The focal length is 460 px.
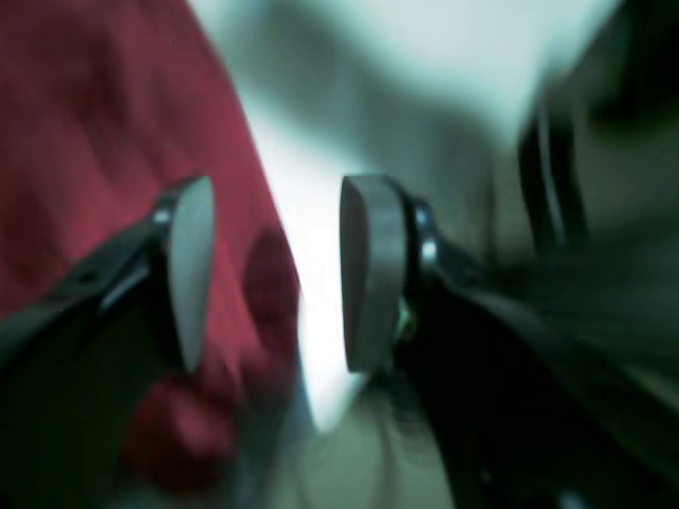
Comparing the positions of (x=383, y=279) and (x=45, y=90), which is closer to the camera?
(x=383, y=279)

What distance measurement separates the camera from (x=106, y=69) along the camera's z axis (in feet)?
0.668

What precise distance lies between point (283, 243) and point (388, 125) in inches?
2.95

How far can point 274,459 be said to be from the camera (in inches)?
7.80

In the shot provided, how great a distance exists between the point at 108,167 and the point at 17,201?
42 millimetres

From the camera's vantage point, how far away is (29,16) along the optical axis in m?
0.195

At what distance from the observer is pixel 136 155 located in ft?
0.683

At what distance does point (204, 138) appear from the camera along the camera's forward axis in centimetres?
20.6

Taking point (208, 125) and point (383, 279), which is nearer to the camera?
point (383, 279)

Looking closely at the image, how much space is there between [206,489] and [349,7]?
8.97 inches

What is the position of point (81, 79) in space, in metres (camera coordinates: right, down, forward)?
(-0.122, -0.083, 0.204)

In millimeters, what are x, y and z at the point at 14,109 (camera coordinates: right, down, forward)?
(-150, -67, 195)

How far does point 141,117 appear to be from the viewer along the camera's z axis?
0.677ft

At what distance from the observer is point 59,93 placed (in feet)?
0.662

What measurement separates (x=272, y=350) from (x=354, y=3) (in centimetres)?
16.8

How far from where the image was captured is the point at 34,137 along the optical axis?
0.197 metres

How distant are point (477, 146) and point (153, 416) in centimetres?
19.1

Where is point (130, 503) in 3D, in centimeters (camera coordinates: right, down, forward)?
(-8.8, 10.5, 18.7)

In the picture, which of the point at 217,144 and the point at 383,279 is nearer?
the point at 383,279

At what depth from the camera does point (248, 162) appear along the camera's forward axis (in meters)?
0.208

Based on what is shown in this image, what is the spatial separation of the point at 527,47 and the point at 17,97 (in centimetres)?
24.5
